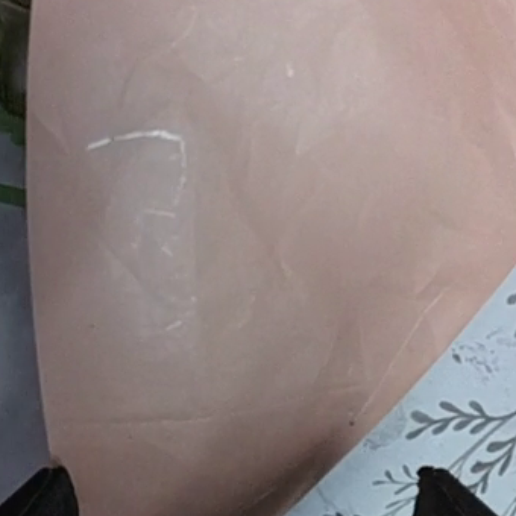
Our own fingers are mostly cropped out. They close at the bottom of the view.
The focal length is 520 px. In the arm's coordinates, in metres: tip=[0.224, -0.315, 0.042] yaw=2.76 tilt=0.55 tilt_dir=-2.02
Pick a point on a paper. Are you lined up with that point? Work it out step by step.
Paper: at (317, 103)
Where the gripper would land: (238, 451)
Gap right in the image ≈ 0.021 m
Gap up in the image ≈ 0.091 m
Image right, in the arm's axes = (cos(yaw), sin(yaw)) = (cos(2.76), sin(2.76)) = (-0.928, 0.372)
Image up, in the arm's axes = (-sin(yaw), cos(yaw)) = (-0.372, -0.928)
Move = gap right × image right + gap up × image up = 0.021 × (-0.928, 0.372) + 0.091 × (-0.372, -0.928) = (-0.053, -0.077) m
Target = tip + move = (0.224, -0.315) + (-0.053, -0.077) = (0.171, -0.392) m
Distance to move = √((-0.053)² + (-0.077)²) = 0.093 m
Lined up (within 0.02 m)? 0.093 ≥ 0.02, so no
